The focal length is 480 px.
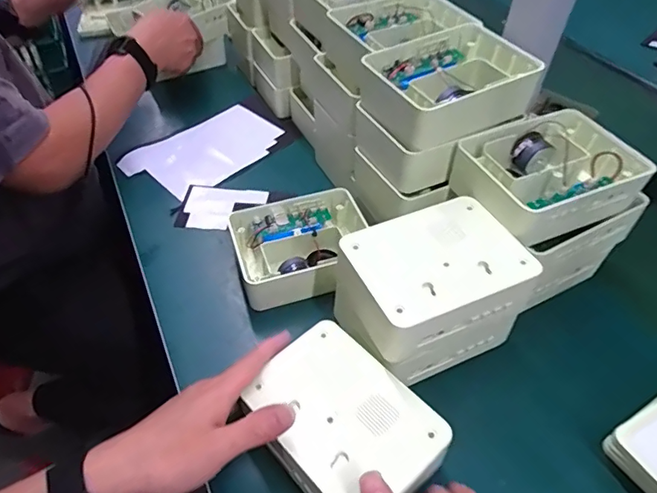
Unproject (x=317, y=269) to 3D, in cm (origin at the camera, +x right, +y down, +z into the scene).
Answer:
(-1.1, 2.3, 48.1)

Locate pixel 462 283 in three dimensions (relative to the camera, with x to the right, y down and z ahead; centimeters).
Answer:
(10.4, 2.9, 38.8)

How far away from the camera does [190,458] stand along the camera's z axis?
1.038ft

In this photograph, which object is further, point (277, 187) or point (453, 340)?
point (277, 187)

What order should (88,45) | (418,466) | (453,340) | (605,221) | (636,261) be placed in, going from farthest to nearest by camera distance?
(88,45)
(636,261)
(605,221)
(453,340)
(418,466)

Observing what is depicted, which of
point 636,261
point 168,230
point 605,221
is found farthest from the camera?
point 168,230

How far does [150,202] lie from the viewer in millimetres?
600

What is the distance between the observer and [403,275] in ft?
1.280

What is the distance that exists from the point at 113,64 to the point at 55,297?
38.1 centimetres

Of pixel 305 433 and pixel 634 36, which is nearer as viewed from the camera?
pixel 305 433

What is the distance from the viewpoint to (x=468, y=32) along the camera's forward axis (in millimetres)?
508

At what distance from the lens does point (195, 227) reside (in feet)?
1.894

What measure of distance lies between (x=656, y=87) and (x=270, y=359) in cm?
75.8

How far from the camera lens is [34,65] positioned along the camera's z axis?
976 millimetres

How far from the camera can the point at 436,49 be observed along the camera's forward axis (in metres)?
0.505

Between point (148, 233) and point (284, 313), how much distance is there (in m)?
0.199

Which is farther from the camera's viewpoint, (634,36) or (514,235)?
(634,36)

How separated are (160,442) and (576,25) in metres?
0.925

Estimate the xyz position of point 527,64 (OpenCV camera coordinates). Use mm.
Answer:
(185, -169, 465)

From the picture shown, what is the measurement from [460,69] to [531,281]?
0.226m

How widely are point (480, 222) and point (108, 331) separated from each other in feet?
2.259

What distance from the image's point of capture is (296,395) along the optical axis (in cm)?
37.6

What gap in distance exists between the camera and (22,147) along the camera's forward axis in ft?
1.630
